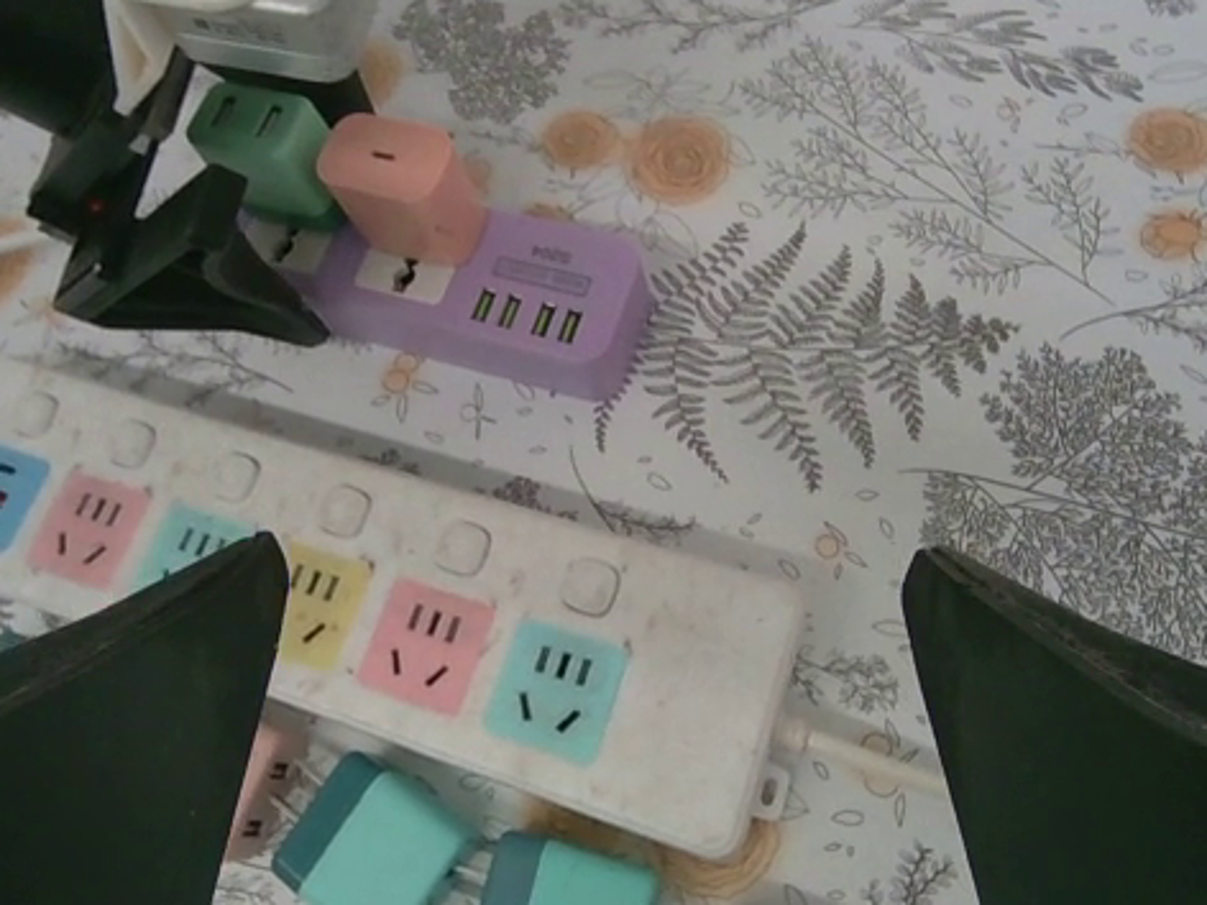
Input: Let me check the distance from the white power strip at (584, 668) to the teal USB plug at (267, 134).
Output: 19.5 cm
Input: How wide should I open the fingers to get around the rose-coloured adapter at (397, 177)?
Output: 5.3 cm
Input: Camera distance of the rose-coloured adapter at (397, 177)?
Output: 31.1 cm
